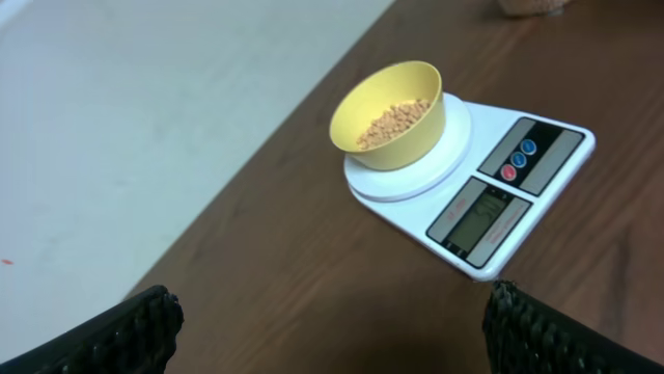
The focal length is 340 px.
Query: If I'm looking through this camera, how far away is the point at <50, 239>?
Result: The camera is 48.5 centimeters from the point at <50, 239>.
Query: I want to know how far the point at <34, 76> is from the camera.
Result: 42.7 centimeters, roughly.
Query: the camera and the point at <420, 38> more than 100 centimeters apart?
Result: nope
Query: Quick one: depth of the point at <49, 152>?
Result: It's about 45.6 centimeters away.
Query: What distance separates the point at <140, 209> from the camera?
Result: The camera is 54.0 centimeters from the point at <140, 209>.
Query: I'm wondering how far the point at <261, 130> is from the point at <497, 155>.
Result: 43.1 centimeters
